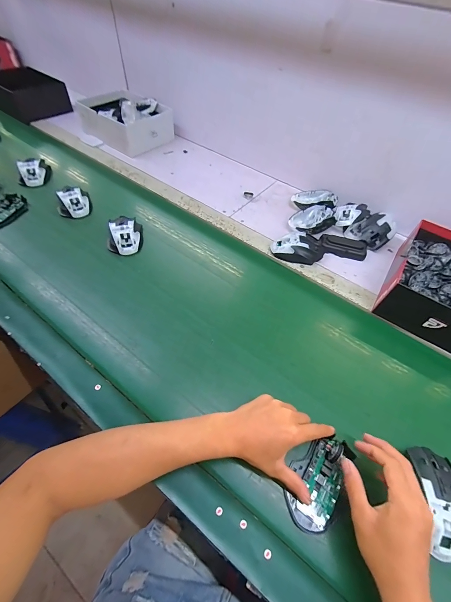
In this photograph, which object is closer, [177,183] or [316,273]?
[316,273]

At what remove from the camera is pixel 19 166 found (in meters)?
0.678

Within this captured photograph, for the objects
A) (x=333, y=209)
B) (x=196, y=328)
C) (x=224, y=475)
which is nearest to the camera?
(x=224, y=475)

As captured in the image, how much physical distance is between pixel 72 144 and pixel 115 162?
20.8 centimetres

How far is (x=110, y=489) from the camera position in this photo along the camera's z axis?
29.5 cm

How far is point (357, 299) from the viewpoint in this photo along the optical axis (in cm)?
54.5

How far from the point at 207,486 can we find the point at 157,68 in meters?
1.198

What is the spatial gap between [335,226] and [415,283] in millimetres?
233

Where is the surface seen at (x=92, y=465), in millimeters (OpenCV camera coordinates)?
(-147, 183, 292)

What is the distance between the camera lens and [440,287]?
20.97 inches

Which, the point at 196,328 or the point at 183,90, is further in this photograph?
the point at 183,90

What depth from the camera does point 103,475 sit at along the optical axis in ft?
0.958

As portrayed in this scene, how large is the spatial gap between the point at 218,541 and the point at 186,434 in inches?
5.04

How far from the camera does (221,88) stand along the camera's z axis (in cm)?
95.0

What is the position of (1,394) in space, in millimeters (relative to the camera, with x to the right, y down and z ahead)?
(-505, 211, 595)

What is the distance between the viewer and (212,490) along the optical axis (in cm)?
34.0

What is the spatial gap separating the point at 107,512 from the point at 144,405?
758 millimetres

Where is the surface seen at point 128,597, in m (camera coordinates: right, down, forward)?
(-0.143, 0.438, 0.388)

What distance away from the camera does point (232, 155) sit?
882 millimetres

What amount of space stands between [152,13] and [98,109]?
0.332 m

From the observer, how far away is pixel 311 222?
664 millimetres

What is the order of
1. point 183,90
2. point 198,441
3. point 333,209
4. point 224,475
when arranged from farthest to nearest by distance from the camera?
point 183,90 > point 333,209 > point 224,475 > point 198,441

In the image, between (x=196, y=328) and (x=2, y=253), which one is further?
(x=2, y=253)
